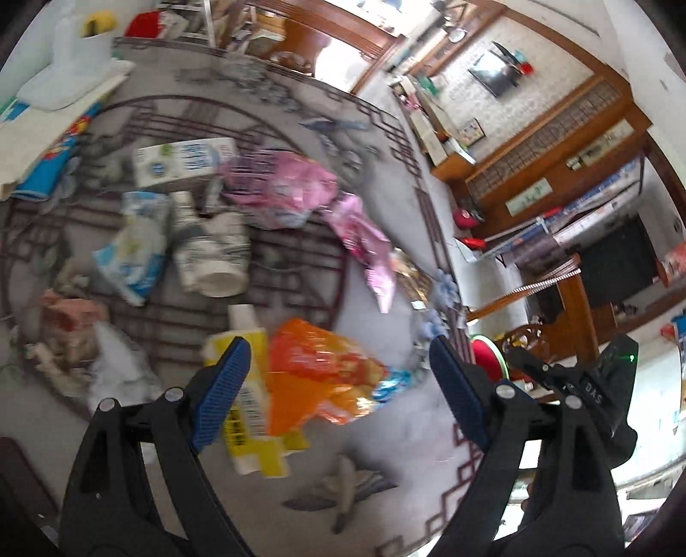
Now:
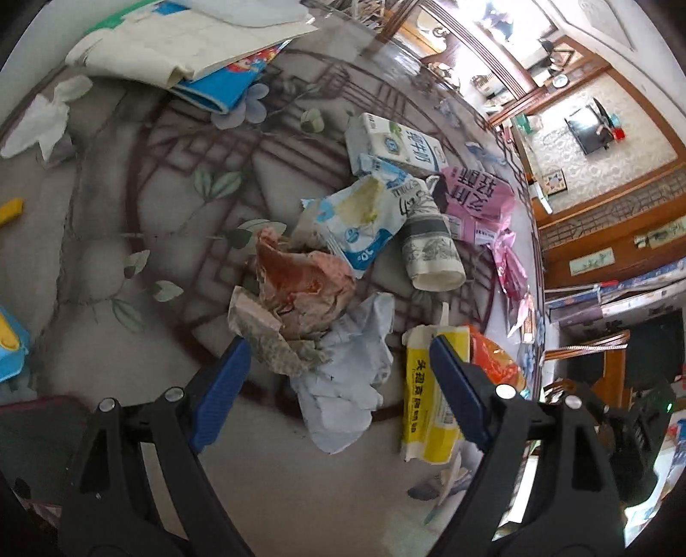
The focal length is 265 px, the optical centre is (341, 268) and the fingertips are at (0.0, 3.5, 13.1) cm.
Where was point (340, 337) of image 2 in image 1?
[97, 360]
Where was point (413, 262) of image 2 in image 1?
[180, 276]
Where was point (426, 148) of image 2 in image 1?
[206, 153]
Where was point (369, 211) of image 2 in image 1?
[130, 243]
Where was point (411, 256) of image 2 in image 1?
[178, 271]
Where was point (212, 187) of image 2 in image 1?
[41, 265]
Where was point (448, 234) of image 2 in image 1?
[205, 236]
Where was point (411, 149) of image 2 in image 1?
[183, 163]
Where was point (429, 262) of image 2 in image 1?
[191, 271]
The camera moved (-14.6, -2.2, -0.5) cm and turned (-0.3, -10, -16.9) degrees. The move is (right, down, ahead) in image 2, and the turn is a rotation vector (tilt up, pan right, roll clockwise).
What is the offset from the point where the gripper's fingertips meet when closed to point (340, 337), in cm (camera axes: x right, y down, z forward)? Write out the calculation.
In image 1: (97, 360)
Lens distortion: too large to triangulate
Depth by eye ≈ 13.7 cm
Right of the camera = (x − centre x) × depth / focal length = (340 − 341) × 13.7 / 265 = -0.1 cm
Down from the camera = (y − centre y) × depth / focal length = (337 − 268) × 13.7 / 265 = 3.6 cm
Offset = (right, down, depth) − fingertips = (-0.1, 3.6, 13.7) − (0.0, 3.5, 13.1) = (-0.1, 0.1, 0.6) cm
Would the fingertips close on that exact spot? maybe
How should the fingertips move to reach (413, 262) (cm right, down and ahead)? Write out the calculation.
In image 1: (180, 276)
Lens distortion: too large to triangulate
Depth by eye ≈ 20.5 cm
Right of the camera ≈ 5.8 cm
Down from the camera ≈ -0.5 cm
Offset = (right, down, depth) − fingertips = (5.8, -0.5, 20.5) − (0.0, 3.5, 13.1) = (5.8, -4.0, 7.4) cm
Would the fingertips close on that exact spot? no
